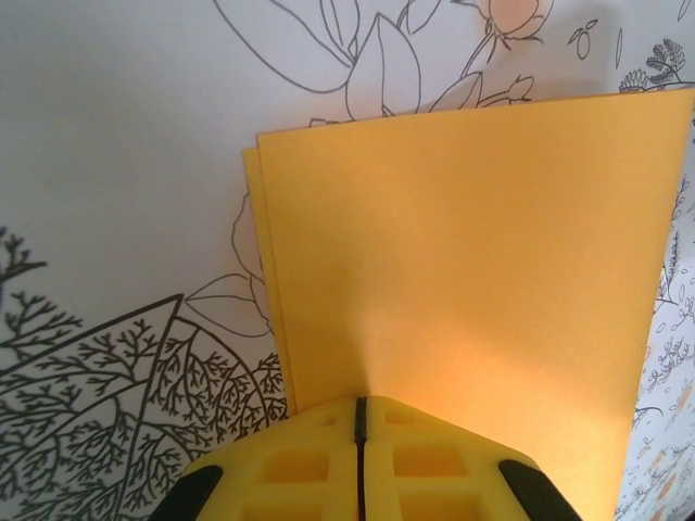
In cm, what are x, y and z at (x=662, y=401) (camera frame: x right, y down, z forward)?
(16.4, 7.4, 22.1)

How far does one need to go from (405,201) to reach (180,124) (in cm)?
4.0

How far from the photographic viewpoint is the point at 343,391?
0.287ft

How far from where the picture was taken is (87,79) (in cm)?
4.9

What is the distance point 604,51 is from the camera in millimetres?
98

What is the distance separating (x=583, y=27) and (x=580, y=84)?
1.2cm

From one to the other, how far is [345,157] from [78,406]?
0.055 m

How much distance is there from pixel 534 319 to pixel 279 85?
3.63 inches

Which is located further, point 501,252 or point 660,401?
point 660,401

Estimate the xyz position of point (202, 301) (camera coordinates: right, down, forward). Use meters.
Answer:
(-0.023, 0.006, 0.066)

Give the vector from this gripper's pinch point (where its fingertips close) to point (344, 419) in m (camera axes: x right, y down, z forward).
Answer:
(-0.003, -0.005, -0.016)

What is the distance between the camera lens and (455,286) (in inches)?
3.65

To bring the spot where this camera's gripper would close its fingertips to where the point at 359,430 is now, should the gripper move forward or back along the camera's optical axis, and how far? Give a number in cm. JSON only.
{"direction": "back", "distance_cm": 2.0}

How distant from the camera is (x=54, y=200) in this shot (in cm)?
5.1

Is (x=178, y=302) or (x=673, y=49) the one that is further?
(x=673, y=49)

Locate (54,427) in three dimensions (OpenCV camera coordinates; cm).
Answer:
(-4.3, 2.4, 6.0)

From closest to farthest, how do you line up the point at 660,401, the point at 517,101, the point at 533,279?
1. the point at 517,101
2. the point at 533,279
3. the point at 660,401

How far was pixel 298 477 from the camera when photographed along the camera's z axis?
7.1cm

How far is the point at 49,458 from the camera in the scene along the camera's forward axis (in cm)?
6.2

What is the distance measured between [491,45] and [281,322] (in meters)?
0.065

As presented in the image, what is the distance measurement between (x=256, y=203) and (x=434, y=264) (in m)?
0.040

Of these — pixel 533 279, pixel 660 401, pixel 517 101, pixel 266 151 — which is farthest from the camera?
pixel 660 401

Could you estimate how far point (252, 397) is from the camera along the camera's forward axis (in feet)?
0.254

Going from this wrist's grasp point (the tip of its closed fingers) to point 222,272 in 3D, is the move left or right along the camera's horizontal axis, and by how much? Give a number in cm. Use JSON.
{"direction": "left", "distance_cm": 2.2}

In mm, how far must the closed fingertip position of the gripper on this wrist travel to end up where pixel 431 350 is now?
22

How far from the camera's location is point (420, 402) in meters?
0.101

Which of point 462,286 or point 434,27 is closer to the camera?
point 434,27
